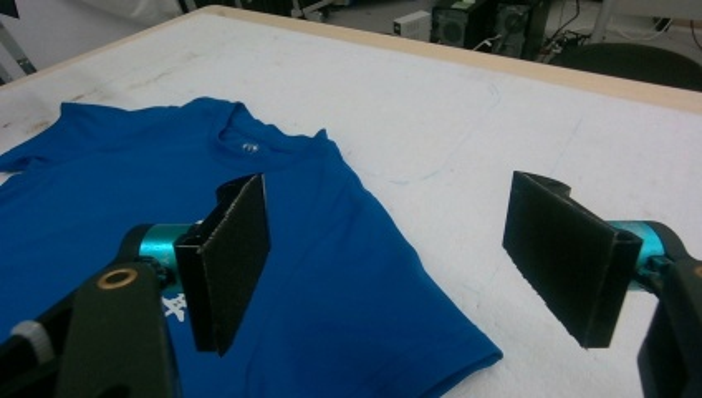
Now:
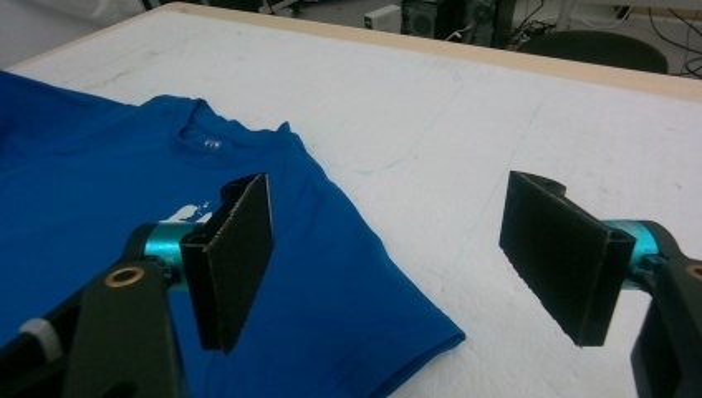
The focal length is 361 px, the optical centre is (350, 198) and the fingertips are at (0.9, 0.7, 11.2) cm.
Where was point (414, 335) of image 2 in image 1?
[449, 351]
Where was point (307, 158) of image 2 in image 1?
[343, 166]
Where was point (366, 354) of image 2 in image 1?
[401, 366]
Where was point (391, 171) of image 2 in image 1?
[427, 183]
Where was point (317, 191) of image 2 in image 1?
[353, 200]
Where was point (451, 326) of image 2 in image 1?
[488, 343]
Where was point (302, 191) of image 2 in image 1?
[338, 199]
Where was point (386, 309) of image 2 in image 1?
[421, 322]
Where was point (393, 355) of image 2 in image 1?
[428, 370]
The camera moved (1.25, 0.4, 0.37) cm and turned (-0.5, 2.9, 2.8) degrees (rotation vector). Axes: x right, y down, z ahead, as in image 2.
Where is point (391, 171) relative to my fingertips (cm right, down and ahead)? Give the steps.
Match in image 1: (427, 183)
Lens distortion: small
Corrected for the turn = (427, 183) rotated by (0.5, -2.9, -2.8) degrees = (407, 177)
Shift in x = 407 - 391 = 16 px
Pixels from centre = 407 - 350 = 57 px
Depth = (focal length * move right - pixels from centre * move ahead) / shift = (361 * 1.25 - 57 * 0.37) / 16 = (451.25 - 21.09) / 16 = 430.16 / 16 = 26.9 cm
Right of the camera = (x - centre x) * depth / focal length = (391 - 350) * 26.9 / 361 = 3.1 cm
Down from the camera = (y - centre y) * depth / focal length = (171 - 198) * 26.9 / 361 = -2.0 cm
Offset = (right, down, depth) - fingertips = (3.1, -2.0, 26.9) - (0.9, 0.7, 11.2) = (2.2, -2.7, 15.7) cm
Between the fingers? no
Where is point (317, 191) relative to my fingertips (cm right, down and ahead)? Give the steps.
Match in image 1: (353, 200)
Lens distortion: small
Corrected for the turn = (353, 200) rotated by (0.5, -2.9, -2.8) degrees = (335, 197)
Shift in x = 335 - 317 = 18 px
Pixels from centre = 335 - 350 = -15 px
Depth = (focal length * move right - pixels from centre * move ahead) / shift = (361 * 1.25 - (-15) * 0.37) / 18 = (451.25 - (-5.55)) / 18 = 456.8 / 18 = 25.4 cm
Right of the camera = (x - centre x) * depth / focal length = (317 - 350) * 25.4 / 361 = -2.3 cm
Down from the camera = (y - centre y) * depth / focal length = (191 - 198) * 25.4 / 361 = -0.5 cm
Offset = (right, down, depth) - fingertips = (-2.3, -0.5, 25.4) - (0.9, 0.7, 11.2) = (-3.2, -1.2, 14.2) cm
Between the fingers? no
